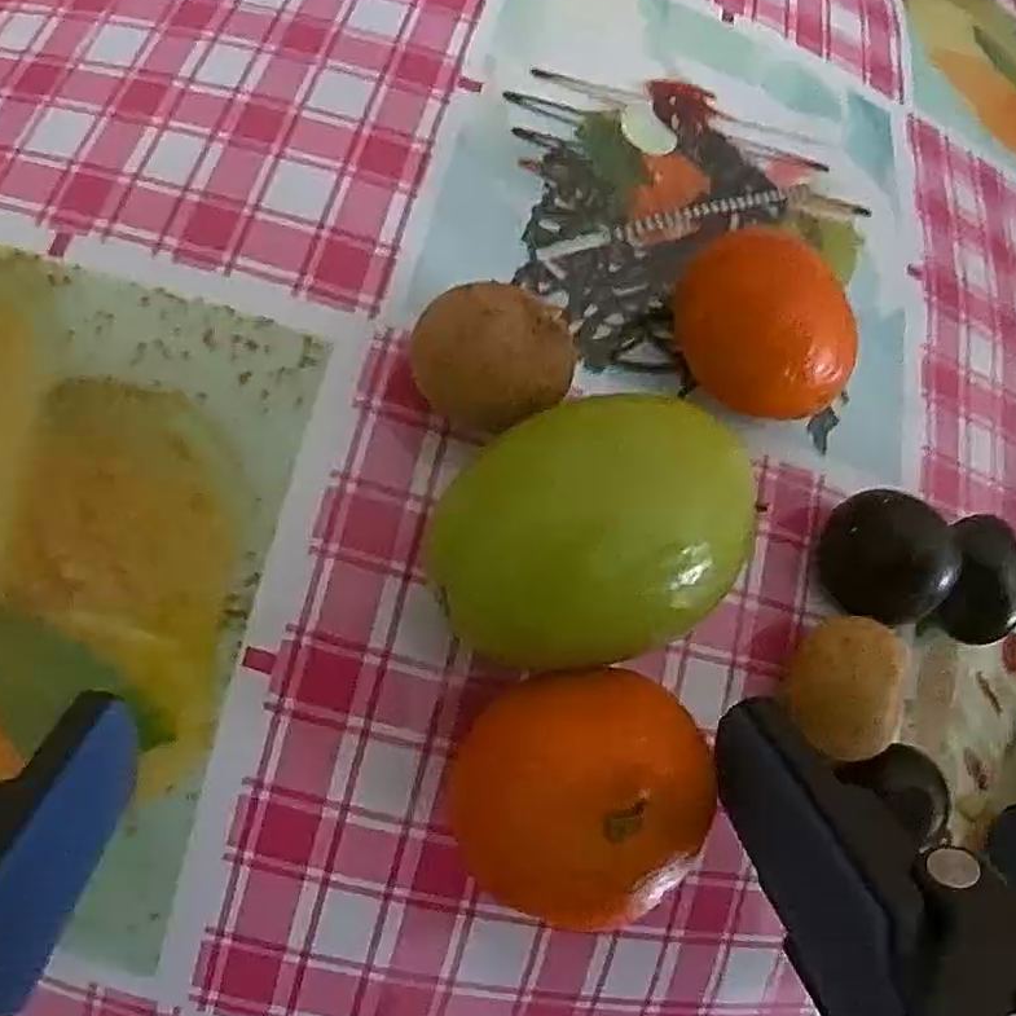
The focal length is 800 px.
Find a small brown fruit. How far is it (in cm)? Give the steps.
Location: (488, 352)
Opposite edges: (419, 388), (561, 316)
Span in the image = sqrt((561 - 419)^2 + (388 - 316)^2) = 159 px
Real span: about 2.5 cm
Distance from the camera = focal length * real span / span in the image = 800 * 2.5 / 159 = 12.6 cm
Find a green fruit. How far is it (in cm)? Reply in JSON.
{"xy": [597, 527], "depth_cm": 10.3}
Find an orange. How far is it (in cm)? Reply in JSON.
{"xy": [583, 784], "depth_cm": 9.7}
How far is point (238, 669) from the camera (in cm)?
12.2
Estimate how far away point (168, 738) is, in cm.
11.8
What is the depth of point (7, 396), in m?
0.126
